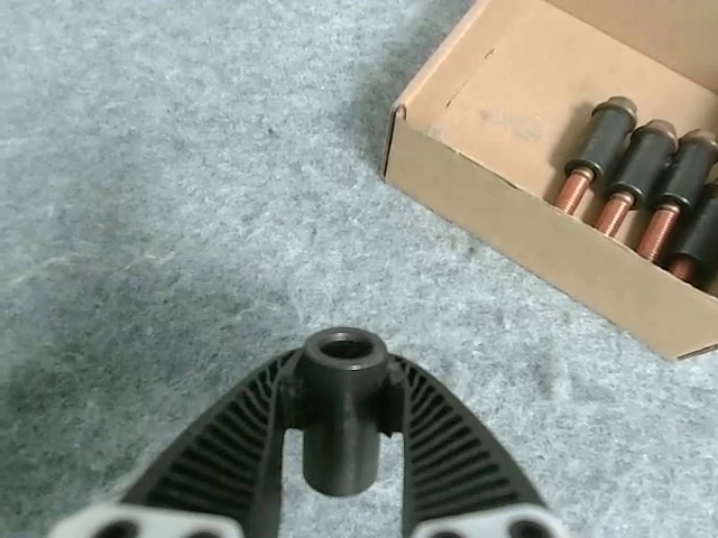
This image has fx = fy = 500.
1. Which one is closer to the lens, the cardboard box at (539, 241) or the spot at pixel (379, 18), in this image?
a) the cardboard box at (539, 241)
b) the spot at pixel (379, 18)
a
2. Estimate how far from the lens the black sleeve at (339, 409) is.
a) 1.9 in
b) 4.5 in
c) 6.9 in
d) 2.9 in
b
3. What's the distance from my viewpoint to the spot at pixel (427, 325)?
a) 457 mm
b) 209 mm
b
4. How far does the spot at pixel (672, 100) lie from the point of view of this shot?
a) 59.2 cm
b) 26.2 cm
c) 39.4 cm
b
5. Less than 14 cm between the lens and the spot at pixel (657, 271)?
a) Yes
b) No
b
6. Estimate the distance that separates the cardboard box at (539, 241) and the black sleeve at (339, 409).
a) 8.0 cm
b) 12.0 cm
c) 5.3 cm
b
